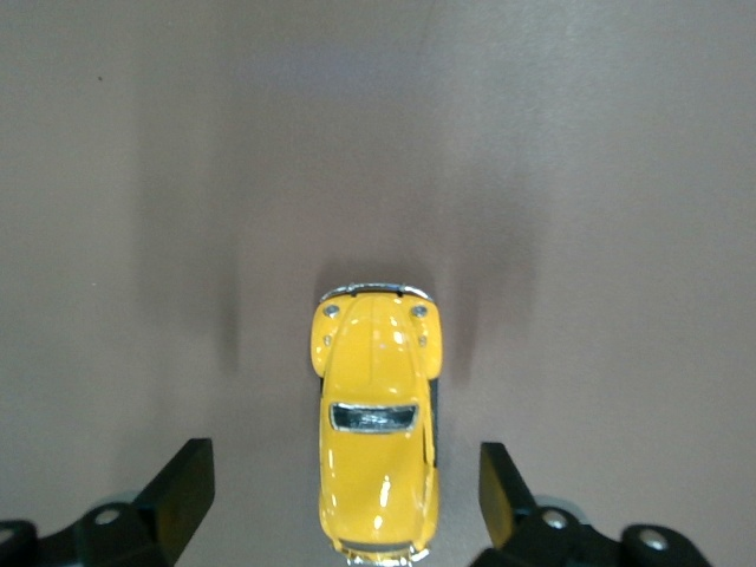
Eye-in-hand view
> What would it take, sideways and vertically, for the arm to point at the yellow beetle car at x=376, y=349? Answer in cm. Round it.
1 to the right; 4 up
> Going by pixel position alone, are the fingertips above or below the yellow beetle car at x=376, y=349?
below
